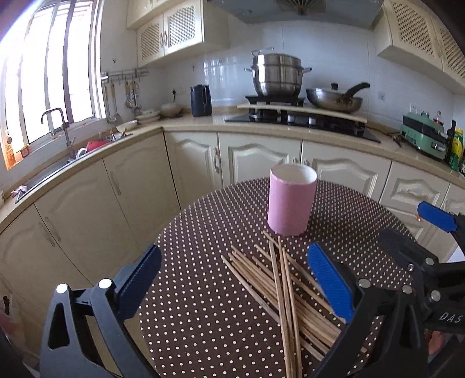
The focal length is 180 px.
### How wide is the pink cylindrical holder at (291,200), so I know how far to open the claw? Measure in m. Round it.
I'd say 0.07m.

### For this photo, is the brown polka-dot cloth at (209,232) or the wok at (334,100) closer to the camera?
The brown polka-dot cloth is closer to the camera.

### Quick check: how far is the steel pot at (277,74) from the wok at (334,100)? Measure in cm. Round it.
Looks like 30cm.

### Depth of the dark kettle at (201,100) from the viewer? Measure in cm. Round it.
Close to 104cm.

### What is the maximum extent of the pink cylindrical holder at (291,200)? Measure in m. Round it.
around 0.13m

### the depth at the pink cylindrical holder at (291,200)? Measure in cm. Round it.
Roughly 26cm.

